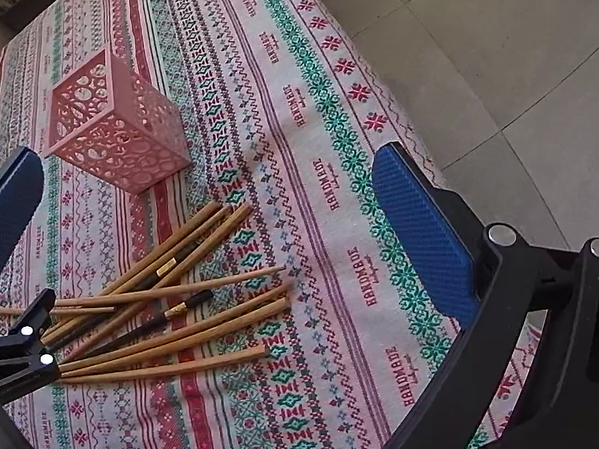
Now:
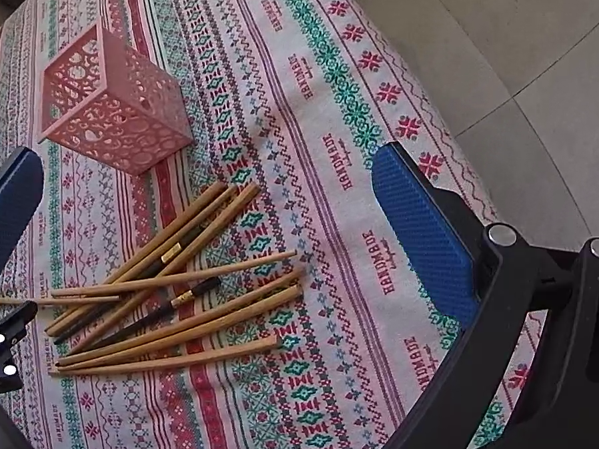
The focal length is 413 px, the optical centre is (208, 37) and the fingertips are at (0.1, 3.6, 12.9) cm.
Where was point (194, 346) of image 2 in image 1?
[185, 355]
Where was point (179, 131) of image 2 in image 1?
[178, 153]
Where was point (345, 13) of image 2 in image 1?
[338, 47]
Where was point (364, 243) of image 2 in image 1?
[349, 259]
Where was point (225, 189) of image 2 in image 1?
[220, 208]
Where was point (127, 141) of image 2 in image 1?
[128, 160]
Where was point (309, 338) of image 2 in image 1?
[296, 348]
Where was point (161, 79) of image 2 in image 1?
[162, 104]
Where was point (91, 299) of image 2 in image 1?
[86, 310]
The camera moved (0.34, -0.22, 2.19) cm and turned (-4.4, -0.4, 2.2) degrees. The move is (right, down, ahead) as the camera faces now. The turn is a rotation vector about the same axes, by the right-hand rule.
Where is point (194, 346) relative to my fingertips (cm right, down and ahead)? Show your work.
In image 1: (185, 355)
Lens distortion: too large to triangulate
Estimated depth ≈ 21.8 cm
Right of the camera ≈ -0.9 cm
Down from the camera ≈ 20.6 cm
From the fingertips = (right, down, depth) - fingertips = (-0.9, 20.6, 21.8) - (0.1, 3.6, 12.9) = (-1.0, 17.0, 8.9) cm
Between the fingers? no
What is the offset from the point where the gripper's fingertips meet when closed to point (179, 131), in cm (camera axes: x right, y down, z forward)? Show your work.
In image 1: (178, 153)
Lens distortion: too large to triangulate
Estimated depth ≈ 30.7 cm
Right of the camera = (x - centre x) · depth / focal length = (179 - 208) · 30.7 / 413 = -2.2 cm
Down from the camera = (y - centre y) · depth / focal length = (131 - 37) · 30.7 / 413 = 7.0 cm
From the fingertips = (right, down, depth) - fingertips = (-2.2, 7.0, 30.7) - (0.1, 3.6, 12.9) = (-2.3, 3.4, 17.8) cm
Between the fingers? no
